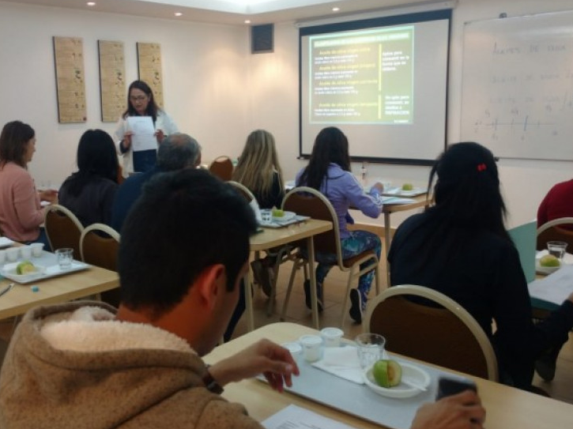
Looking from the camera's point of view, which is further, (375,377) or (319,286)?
(319,286)

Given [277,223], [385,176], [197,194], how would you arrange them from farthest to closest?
[385,176], [277,223], [197,194]

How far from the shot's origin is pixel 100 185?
3.25 m

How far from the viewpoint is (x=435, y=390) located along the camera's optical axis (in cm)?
132

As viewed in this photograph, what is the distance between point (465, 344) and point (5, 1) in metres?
5.42

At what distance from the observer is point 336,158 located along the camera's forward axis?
12.5 ft

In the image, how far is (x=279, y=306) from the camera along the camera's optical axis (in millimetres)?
4253

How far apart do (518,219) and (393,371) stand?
4968mm

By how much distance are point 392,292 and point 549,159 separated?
15.0 feet

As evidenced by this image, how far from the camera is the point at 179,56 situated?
6751 mm

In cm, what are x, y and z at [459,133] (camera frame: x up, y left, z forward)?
(85, -182, 606)

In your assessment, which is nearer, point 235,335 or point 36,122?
point 235,335

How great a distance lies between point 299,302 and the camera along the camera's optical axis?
4.36 meters

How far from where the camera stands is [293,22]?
6990 millimetres

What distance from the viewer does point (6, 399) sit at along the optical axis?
712 mm

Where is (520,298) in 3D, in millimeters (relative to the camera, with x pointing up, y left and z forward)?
(-244, -679, 1689)

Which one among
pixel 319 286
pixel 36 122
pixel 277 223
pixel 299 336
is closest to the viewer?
pixel 299 336

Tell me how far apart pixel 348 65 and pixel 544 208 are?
4.05 m

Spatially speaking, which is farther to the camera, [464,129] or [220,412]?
[464,129]

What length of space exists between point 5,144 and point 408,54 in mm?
4287

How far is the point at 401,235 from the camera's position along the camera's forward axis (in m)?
1.97

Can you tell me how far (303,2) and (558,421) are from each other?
550 cm

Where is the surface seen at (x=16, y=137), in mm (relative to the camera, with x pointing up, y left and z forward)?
(499, 1754, 3560)
